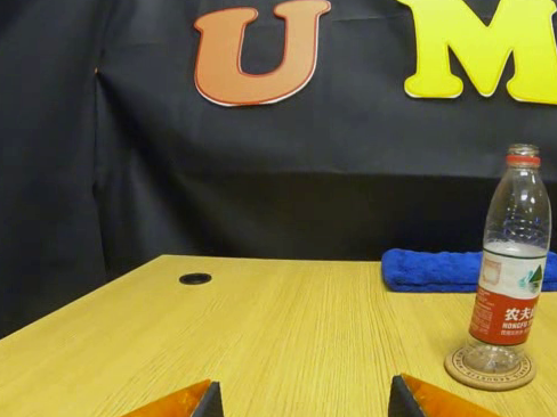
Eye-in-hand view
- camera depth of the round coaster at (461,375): 9.7in
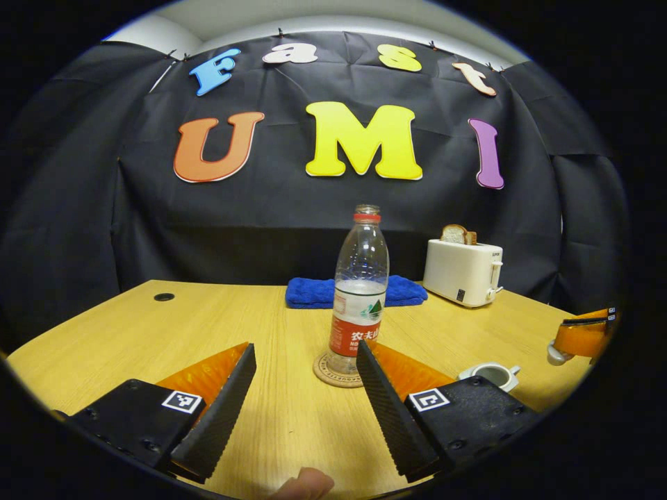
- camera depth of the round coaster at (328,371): 8.9in
